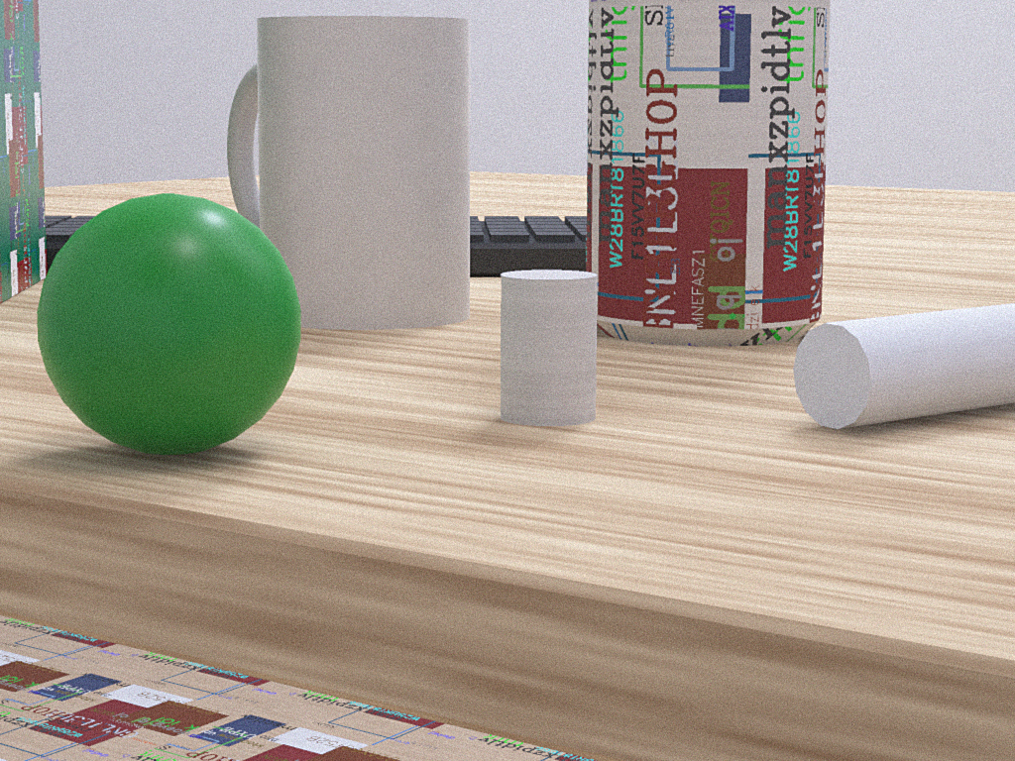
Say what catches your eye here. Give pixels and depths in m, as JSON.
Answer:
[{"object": "mug", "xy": [361, 164], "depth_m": 0.634}]

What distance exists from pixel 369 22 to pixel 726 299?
146mm

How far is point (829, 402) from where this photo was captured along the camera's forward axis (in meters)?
0.460

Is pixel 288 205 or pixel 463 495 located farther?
pixel 288 205

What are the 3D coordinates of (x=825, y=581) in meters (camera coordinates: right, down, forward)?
(0.052, 0.033, 0.324)

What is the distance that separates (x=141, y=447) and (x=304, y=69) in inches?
9.61

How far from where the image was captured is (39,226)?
0.783 m

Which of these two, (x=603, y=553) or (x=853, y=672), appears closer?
(x=853, y=672)

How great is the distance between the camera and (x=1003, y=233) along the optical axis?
1050mm

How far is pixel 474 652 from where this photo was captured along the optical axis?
0.336m

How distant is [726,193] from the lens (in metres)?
0.593

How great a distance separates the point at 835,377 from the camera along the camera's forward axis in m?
0.458

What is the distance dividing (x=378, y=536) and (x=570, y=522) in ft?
0.121

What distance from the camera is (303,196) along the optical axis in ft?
2.102

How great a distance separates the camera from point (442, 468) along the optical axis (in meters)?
0.417

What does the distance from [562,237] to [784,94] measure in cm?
23.4

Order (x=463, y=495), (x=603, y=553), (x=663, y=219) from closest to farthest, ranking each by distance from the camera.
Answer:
(x=603, y=553), (x=463, y=495), (x=663, y=219)

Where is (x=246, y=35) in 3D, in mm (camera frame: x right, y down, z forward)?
(-516, -682, 3879)
